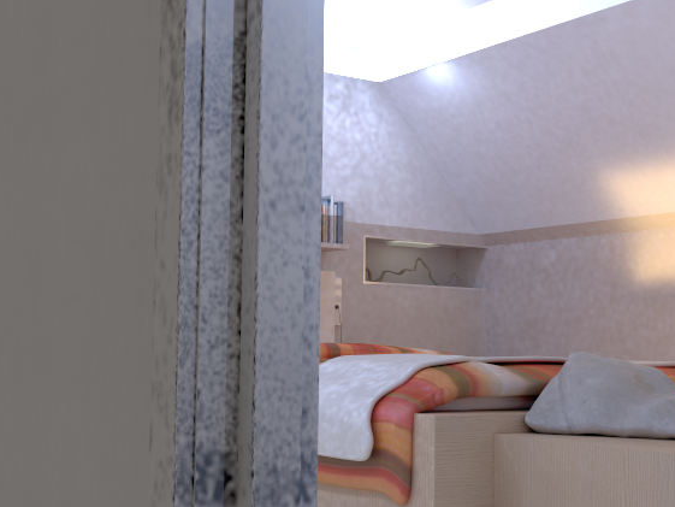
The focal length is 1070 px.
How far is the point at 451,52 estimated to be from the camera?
6186mm

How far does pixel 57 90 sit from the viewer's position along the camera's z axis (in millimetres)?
2126

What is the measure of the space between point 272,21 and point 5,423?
131cm

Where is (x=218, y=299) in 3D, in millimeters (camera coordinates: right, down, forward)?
(-146, 56, 1299)

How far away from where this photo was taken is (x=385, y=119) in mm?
6762

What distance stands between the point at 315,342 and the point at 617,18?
4396 millimetres

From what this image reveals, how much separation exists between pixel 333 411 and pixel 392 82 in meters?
3.88

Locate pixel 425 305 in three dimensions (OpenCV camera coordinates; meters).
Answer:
(0.55, 0.33, 6.85)

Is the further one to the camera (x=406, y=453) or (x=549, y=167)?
(x=549, y=167)

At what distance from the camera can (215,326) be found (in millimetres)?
1294

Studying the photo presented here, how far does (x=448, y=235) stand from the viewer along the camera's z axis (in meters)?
7.01

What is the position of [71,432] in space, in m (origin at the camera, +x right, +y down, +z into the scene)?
(-0.50, 0.34, 1.96)

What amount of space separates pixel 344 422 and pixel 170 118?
1877 mm

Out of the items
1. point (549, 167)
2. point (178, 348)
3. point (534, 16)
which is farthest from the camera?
point (549, 167)

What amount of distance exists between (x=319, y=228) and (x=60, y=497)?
934 millimetres

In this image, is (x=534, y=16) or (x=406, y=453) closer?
(x=406, y=453)

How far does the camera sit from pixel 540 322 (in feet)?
22.2

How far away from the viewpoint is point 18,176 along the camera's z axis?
2286mm

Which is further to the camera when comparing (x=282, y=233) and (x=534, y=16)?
(x=534, y=16)

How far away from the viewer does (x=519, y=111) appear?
617 cm

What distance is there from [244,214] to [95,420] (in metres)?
0.72

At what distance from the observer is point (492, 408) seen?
10.4 ft

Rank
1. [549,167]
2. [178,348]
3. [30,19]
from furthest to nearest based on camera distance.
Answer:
[549,167] → [30,19] → [178,348]
